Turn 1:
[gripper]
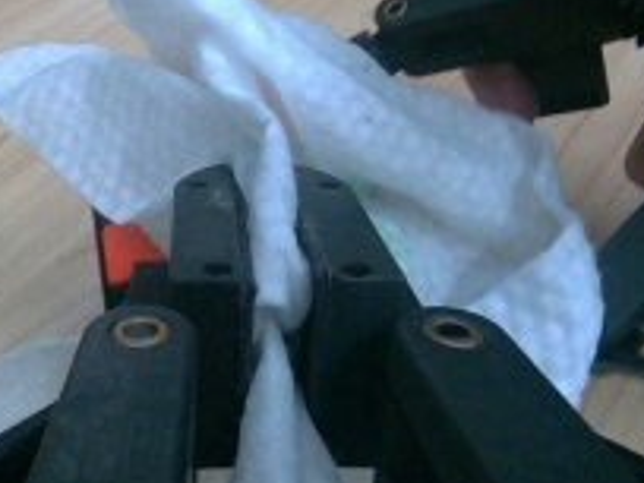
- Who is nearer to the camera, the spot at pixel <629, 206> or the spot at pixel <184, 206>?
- The nearer one is the spot at pixel <184, 206>.
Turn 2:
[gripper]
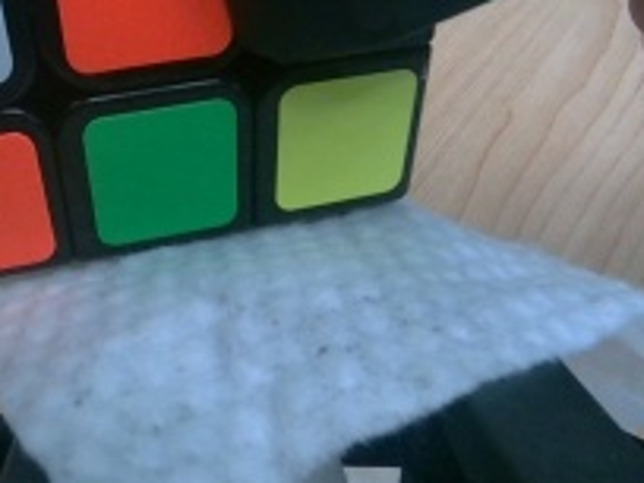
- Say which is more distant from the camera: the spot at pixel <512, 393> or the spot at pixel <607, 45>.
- The spot at pixel <607, 45> sits farther back.
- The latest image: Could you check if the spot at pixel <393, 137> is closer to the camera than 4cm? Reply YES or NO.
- NO
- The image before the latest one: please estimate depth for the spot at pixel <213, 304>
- I'd estimate 7.8cm.
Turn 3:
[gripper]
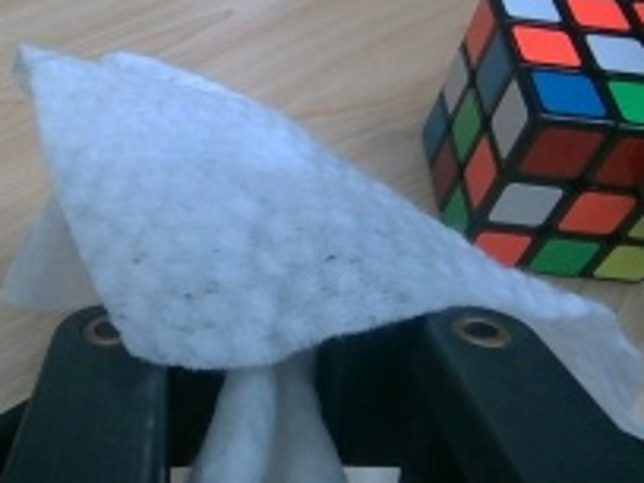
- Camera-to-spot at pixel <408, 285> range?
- Roughly 8.8cm.
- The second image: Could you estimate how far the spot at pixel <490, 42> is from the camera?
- Somewhere near 32.3cm.
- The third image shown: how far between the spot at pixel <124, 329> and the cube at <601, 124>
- Looks like 12.8cm.
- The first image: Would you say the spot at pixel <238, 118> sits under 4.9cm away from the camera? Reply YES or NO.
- NO
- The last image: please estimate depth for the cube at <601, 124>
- The camera is 16.5cm from the cube at <601, 124>.
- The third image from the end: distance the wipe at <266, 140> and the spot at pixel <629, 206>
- I'd say 19.5cm.
